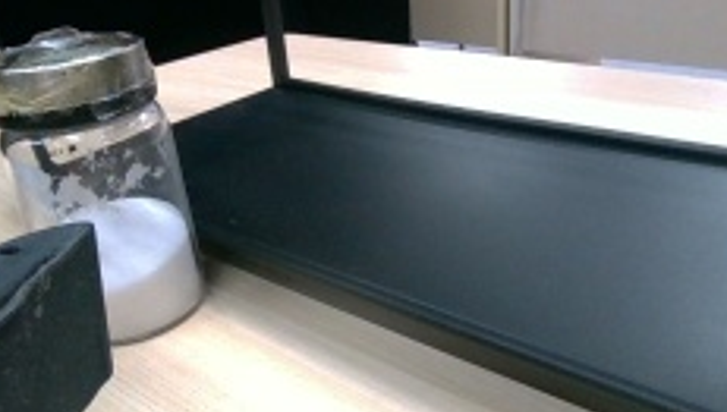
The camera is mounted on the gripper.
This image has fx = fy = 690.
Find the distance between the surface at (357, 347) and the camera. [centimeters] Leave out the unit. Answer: 25.6
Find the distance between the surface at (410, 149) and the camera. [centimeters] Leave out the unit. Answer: 40.2
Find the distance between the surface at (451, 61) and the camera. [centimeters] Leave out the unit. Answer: 65.5
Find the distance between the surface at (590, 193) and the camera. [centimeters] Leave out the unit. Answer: 33.4
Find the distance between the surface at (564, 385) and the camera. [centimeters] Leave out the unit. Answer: 22.3
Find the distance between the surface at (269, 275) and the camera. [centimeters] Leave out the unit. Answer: 30.7
